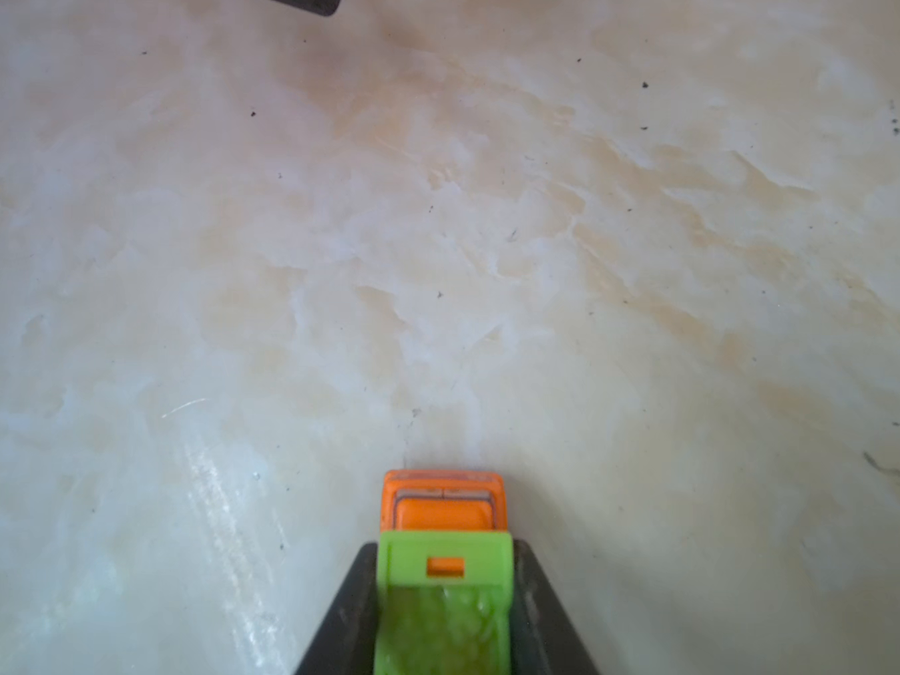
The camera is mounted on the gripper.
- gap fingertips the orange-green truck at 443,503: 1.2 centimeters
